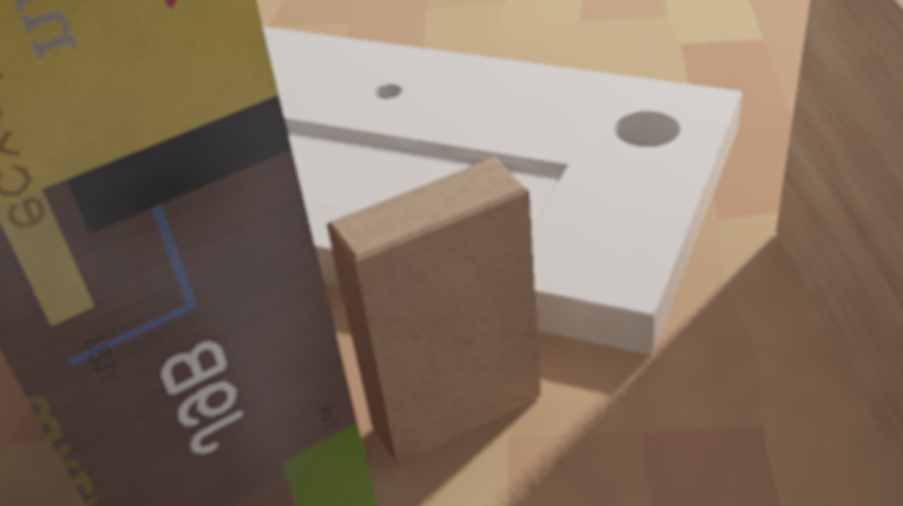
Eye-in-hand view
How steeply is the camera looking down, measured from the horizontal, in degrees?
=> 39
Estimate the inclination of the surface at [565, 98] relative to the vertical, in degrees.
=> 90
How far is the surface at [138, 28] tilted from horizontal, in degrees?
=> 90
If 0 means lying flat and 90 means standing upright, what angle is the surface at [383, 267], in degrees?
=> 90
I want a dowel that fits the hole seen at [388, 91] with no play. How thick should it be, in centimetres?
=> 1
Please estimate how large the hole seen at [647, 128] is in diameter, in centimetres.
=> 2
